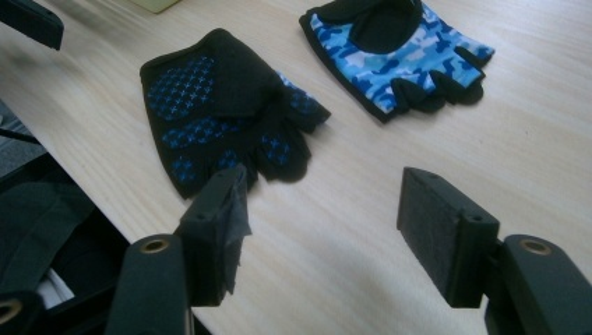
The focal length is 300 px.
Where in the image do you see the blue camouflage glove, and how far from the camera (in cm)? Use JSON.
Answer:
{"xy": [398, 48], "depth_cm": 19.0}

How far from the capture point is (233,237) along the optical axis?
0.083 metres

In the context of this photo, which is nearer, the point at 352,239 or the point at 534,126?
the point at 352,239

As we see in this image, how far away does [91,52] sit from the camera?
234 mm

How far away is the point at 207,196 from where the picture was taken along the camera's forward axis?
80 mm

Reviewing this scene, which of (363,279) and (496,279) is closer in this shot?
(496,279)

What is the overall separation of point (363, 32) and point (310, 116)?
0.085 metres

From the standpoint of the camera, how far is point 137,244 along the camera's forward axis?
0.213 feet

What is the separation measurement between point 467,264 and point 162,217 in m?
0.136

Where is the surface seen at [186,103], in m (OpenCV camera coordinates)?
(-0.065, -0.038, 0.182)

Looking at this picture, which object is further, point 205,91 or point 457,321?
point 205,91

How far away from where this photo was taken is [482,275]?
0.071m

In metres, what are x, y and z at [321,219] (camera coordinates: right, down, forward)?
(0.013, 0.025, 0.146)

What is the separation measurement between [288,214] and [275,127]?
48 mm

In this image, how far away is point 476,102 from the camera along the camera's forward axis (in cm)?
17.5

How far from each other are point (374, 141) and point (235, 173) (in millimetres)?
99

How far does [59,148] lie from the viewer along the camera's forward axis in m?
0.184

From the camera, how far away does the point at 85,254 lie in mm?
233
